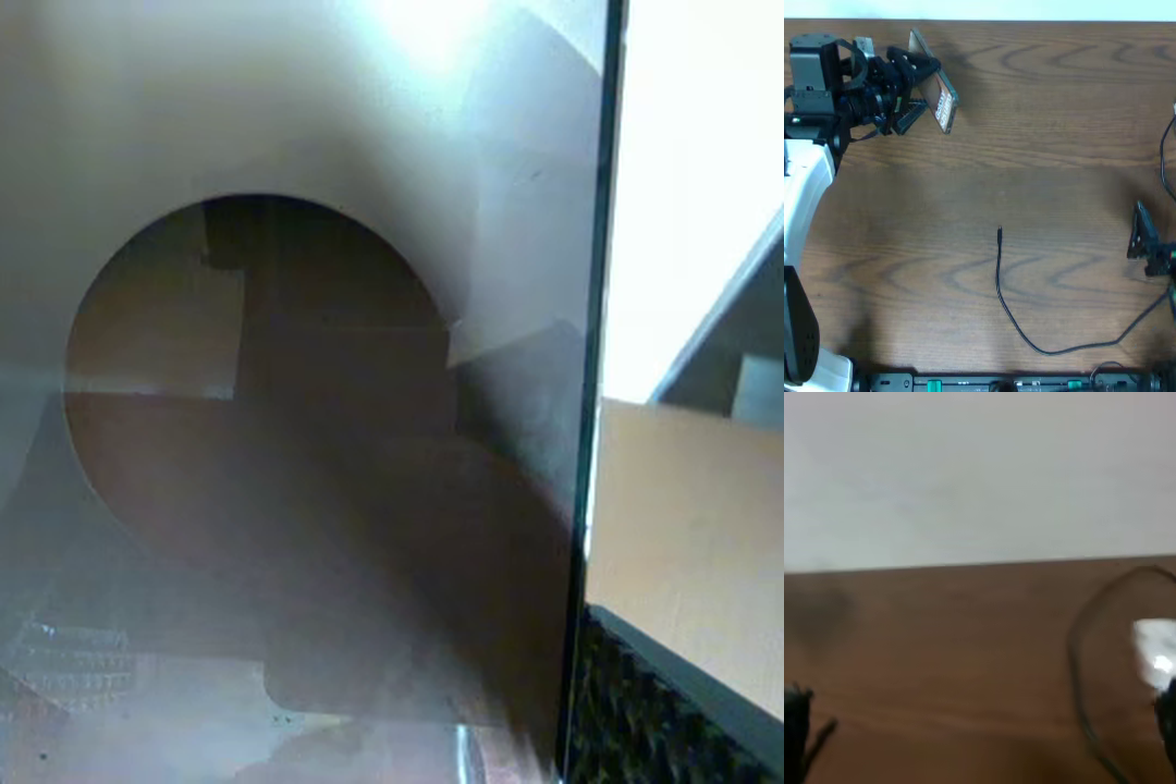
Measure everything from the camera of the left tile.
Input: Checking: how far is the phone at (270, 437) from my camera right now?
[1] 7 in
[2] 2 in
[3] 3 in
[4] 16 in
Output: 3
Input: What's the camera's distance to pixel (31, 503)?
[1] 3 in
[2] 2 in
Output: 1
Input: Would you say pixel (381, 265) lies more than 2 in from where the camera is?
[1] No
[2] Yes
Output: 2
Input: Tell me the distance between the camera and pixel (319, 94).
[1] 10 in
[2] 18 in
[3] 6 in
[4] 3 in
Output: 4
